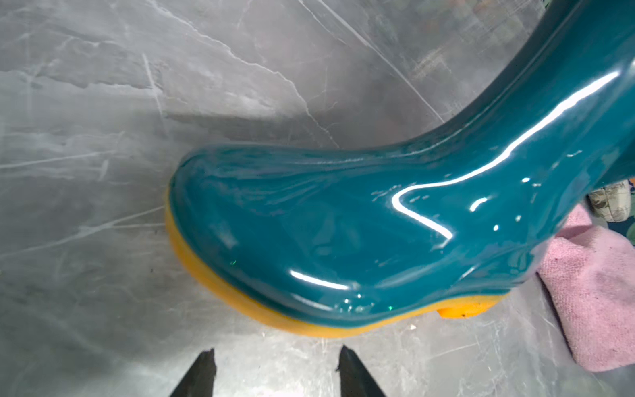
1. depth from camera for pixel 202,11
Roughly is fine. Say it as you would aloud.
eighteen centimetres
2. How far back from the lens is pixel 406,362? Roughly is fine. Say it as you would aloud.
twenty-one centimetres
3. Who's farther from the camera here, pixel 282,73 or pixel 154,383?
pixel 282,73
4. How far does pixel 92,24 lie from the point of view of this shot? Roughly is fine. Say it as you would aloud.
fourteen centimetres
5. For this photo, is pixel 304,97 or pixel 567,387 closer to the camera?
pixel 304,97
